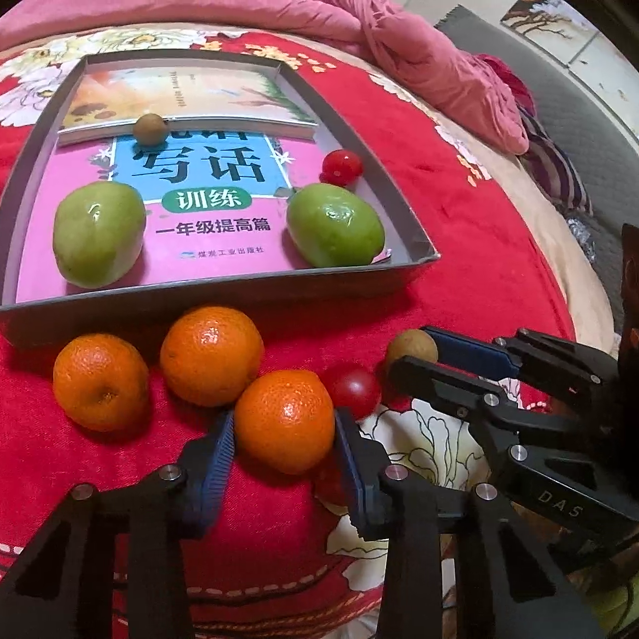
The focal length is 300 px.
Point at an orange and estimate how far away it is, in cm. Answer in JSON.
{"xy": [283, 422], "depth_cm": 10.2}
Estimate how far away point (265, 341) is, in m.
0.142
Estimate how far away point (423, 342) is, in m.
0.138
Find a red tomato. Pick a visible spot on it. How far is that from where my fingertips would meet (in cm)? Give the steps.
Where the fingertips would meet: pixel (286, 415), depth ≈ 13.1 cm
Red tomato: pixel (354, 389), depth ≈ 12.7 cm
Forward = object depth - fingertip depth = 12.7 - 13.1 = -0.4 cm
Right of the fingertips ≈ 2.9 cm
Down from the fingertips ≈ -1.2 cm
Total distance = sqrt(forward^2 + right^2 + down^2) = sqrt((-0.4)^2 + 2.9^2 + (-1.2)^2) = 3.2 cm
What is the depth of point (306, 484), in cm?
12.4
